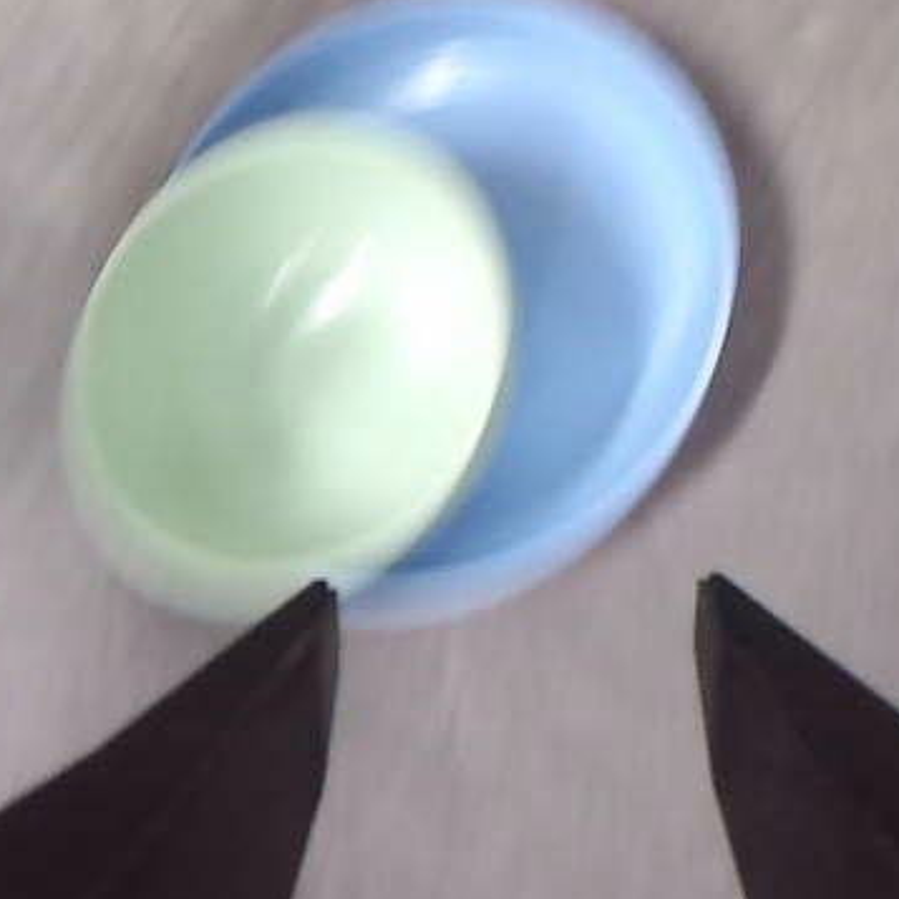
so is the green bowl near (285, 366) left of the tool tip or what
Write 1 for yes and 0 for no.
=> 1
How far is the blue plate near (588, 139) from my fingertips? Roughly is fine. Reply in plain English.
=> 25 centimeters, roughly.
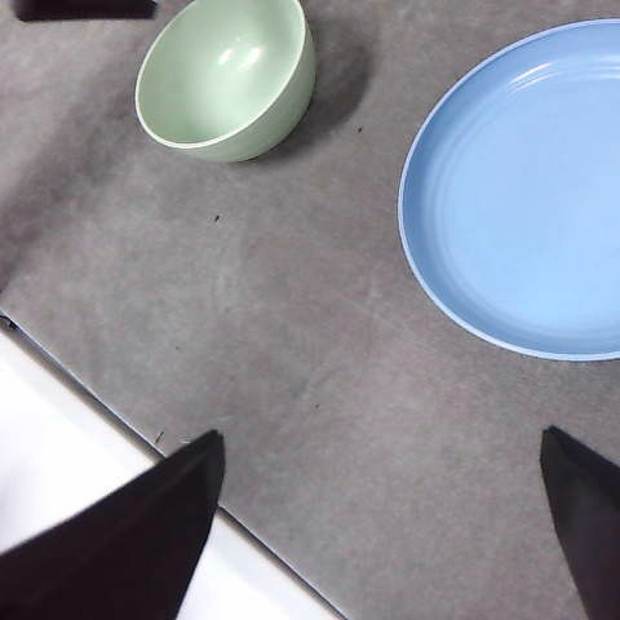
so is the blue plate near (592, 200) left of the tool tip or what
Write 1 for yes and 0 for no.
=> 0
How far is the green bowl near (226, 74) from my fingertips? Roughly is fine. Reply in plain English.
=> 43 centimeters, roughly.
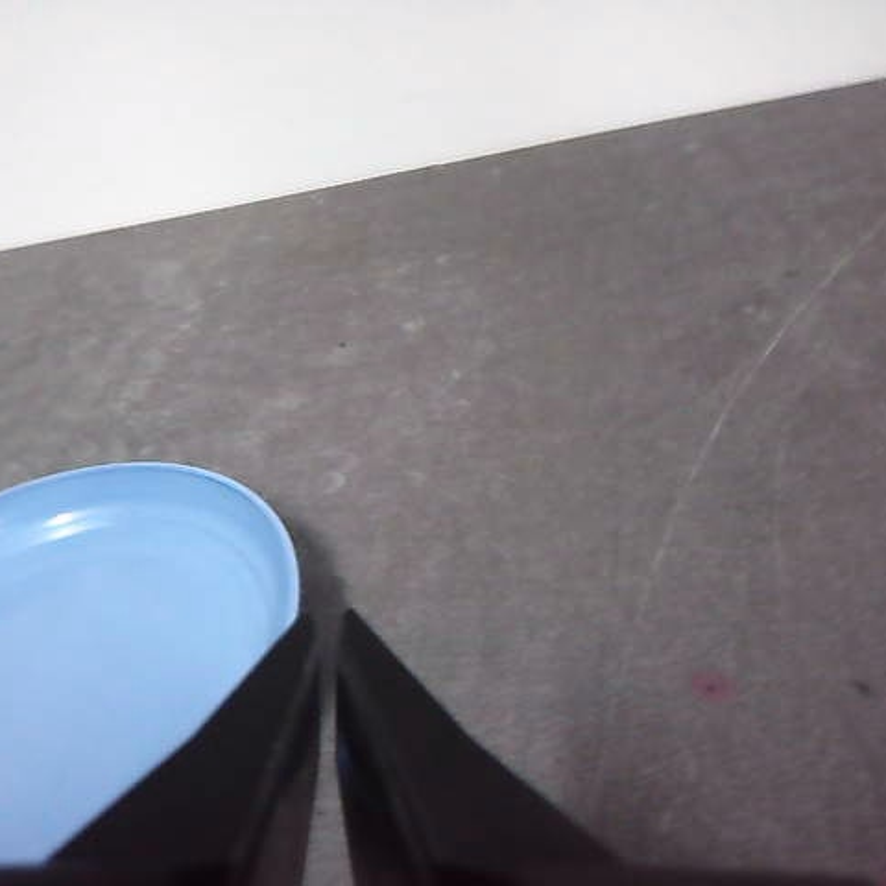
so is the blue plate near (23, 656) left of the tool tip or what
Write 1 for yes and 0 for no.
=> 1
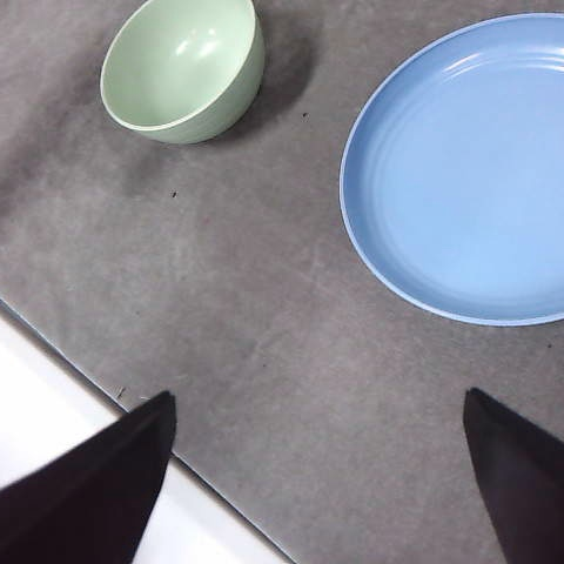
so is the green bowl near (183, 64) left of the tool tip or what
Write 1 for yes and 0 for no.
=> 1
